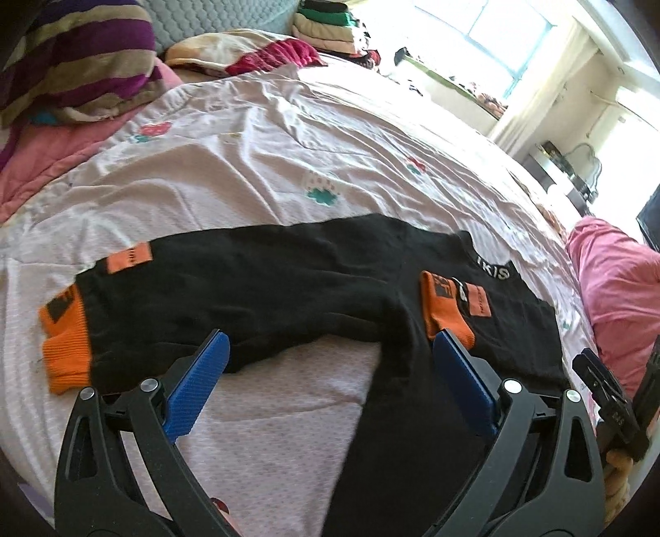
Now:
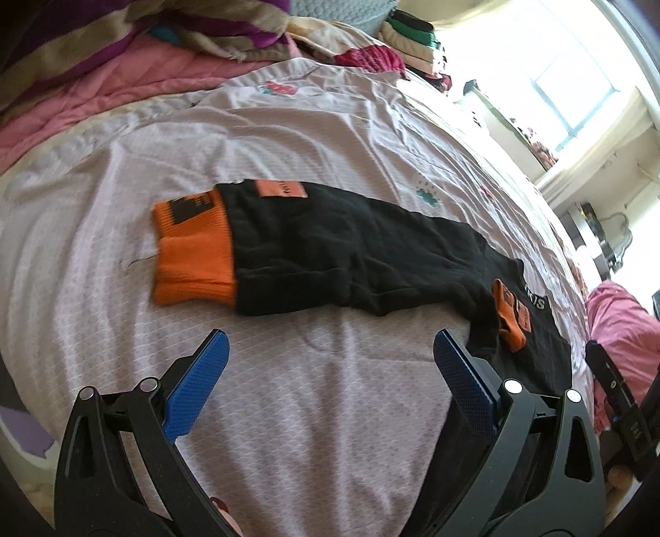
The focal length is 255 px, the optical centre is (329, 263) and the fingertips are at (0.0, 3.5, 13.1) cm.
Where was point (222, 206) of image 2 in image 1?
[79, 297]
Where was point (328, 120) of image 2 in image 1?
[187, 153]
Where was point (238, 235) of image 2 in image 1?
[92, 323]
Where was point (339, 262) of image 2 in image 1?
[166, 331]
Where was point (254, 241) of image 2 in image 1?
[104, 324]
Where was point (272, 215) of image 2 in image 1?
[118, 291]
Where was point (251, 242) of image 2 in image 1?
[101, 326]
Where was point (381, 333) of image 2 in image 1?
[234, 393]
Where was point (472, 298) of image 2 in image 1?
[367, 318]
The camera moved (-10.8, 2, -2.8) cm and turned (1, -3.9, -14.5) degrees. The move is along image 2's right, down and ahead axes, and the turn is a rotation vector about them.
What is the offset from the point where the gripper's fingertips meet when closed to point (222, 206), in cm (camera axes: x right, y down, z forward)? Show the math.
In image 1: (79, 297)
Lens distortion: too large to triangulate
Depth by eye ≈ 16.2 cm
Right of the camera ≈ -7.4 cm
Down from the camera ≈ -3.9 cm
From the fingertips = (right, down, depth) - fingertips = (-7.4, -3.9, 16.2) - (0.0, 3.5, 13.1) = (-7.4, -7.4, 3.1) cm
Between the fingers? no
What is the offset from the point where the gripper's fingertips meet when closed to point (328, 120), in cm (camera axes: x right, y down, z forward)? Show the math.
In image 1: (187, 153)
Lens distortion: too large to triangulate
Depth by eye ≈ 28.0 cm
Right of the camera ≈ -0.1 cm
Down from the camera ≈ -17.7 cm
From the fingertips = (right, down, depth) - fingertips = (-0.1, -17.7, 28.0) - (0.0, 3.5, 13.1) = (-0.1, -21.2, 14.9) cm
Between the fingers? no
